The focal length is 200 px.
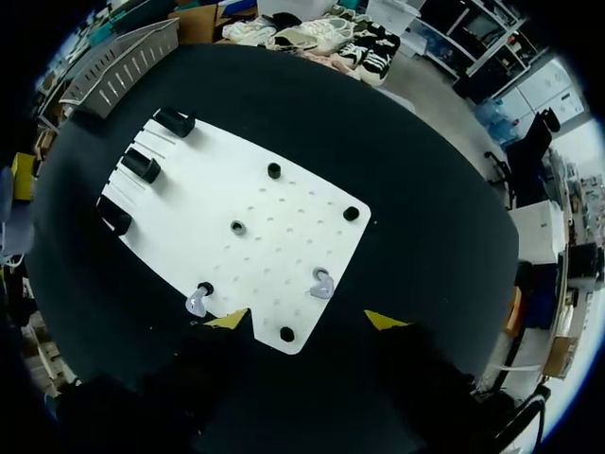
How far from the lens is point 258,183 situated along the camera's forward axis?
175 millimetres

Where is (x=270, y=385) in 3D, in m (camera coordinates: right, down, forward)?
(-0.036, 0.150, 0.160)

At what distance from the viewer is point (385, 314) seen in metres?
0.19

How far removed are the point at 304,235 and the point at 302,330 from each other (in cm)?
8.6

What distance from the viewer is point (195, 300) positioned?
0.413ft

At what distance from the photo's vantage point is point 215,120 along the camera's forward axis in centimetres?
18.7

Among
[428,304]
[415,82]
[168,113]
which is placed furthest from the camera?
[415,82]

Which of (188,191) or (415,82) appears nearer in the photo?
(188,191)

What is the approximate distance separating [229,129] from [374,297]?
0.783 ft

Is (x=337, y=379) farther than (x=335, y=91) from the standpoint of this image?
No

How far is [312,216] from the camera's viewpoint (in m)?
0.18

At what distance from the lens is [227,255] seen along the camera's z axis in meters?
0.16

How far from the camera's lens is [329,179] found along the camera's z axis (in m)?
0.20

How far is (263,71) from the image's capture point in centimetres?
20.6

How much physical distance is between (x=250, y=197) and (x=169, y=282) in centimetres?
11.3

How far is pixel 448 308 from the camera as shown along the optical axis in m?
0.20

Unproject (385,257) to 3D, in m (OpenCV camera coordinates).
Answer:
(0.081, 0.021, 0.193)

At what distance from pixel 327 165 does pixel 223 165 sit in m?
0.10

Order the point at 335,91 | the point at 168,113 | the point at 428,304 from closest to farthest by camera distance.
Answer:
the point at 168,113 → the point at 428,304 → the point at 335,91

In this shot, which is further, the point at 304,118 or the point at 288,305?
the point at 304,118

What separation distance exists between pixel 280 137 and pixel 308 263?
0.14 m

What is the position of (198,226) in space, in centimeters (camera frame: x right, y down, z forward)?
(-9.9, -1.0, 16.3)

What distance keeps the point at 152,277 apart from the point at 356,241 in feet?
0.69
